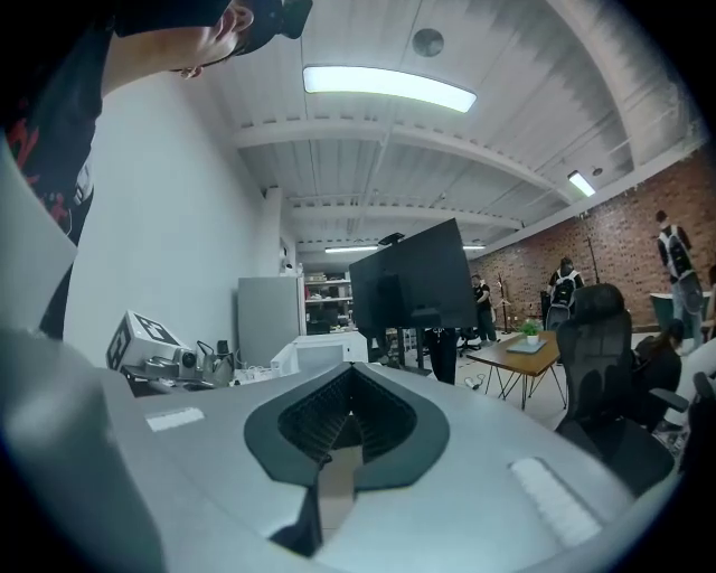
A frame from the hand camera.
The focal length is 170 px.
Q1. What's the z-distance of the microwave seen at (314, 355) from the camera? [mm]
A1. Its depth is about 967 mm.

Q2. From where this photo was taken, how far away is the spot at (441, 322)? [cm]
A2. It's about 107.5 cm away.

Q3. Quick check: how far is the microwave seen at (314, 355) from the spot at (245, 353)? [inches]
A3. 26.1 in

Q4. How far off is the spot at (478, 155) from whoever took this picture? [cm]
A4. 139.1 cm from the camera.

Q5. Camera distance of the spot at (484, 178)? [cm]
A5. Approximately 200.9 cm.

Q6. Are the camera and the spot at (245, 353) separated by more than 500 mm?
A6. Yes

